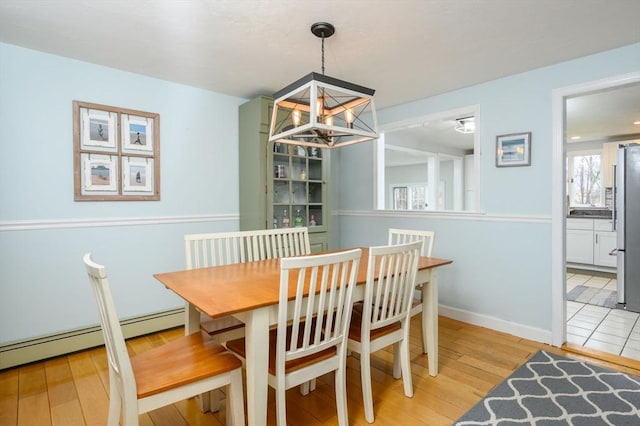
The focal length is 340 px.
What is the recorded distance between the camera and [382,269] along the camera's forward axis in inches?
67.3

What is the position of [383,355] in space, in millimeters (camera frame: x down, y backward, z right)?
(1074, -2539, 479)

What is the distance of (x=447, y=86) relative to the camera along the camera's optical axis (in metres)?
3.13

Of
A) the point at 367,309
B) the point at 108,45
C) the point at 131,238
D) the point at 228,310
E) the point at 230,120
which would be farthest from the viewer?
the point at 230,120

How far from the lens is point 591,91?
2506 millimetres

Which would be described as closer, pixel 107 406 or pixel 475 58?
pixel 107 406

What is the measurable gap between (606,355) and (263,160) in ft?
10.4

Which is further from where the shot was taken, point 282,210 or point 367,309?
point 282,210

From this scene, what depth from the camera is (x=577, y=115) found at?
4.10 m

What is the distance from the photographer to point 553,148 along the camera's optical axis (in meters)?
2.65

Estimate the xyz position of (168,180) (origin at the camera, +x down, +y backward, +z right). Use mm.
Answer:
(-295, -3059, -1376)

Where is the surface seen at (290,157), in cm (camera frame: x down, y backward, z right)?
(-59, -355, -31)

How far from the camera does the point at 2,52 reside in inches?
90.3

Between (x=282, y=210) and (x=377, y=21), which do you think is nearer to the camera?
(x=377, y=21)

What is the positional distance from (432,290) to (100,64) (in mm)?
3015

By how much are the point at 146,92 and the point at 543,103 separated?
331cm

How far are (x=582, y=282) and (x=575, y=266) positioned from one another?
0.80 meters

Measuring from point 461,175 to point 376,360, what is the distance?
18.6ft

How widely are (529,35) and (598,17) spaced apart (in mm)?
344

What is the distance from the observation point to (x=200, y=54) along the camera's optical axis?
2.46m

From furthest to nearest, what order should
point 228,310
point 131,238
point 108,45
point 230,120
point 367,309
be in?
point 230,120, point 131,238, point 108,45, point 367,309, point 228,310

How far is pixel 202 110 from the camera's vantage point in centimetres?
325

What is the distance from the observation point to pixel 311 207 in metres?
3.78
